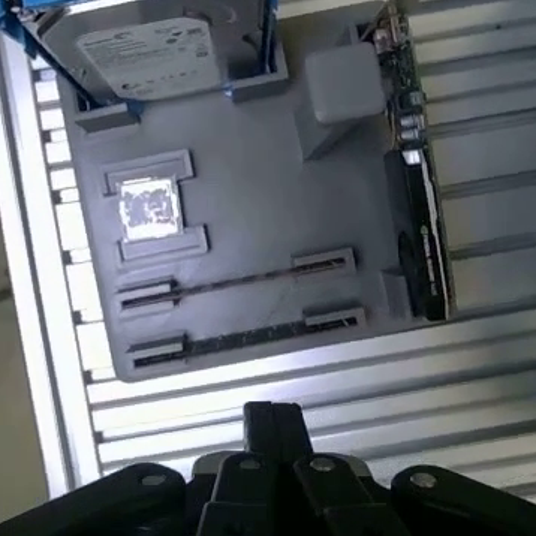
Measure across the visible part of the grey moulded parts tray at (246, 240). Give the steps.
Actual size ≈ 16.8 cm
Edge pixels: (227, 90), (276, 354)
Size in pixels = √((276 − 227)² + (354 − 90)²) = 269 px
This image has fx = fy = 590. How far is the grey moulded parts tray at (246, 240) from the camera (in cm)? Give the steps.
Distance from the camera = focal length × actual size ÷ size in pixels = 590 × 16.8 ÷ 269 = 36.8 cm
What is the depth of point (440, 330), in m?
0.379
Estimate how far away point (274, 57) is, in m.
0.333
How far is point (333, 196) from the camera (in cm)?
36.9
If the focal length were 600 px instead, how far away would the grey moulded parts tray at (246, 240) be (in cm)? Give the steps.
Distance from the camera = focal length × actual size ÷ size in pixels = 600 × 16.8 ÷ 269 = 37.5 cm
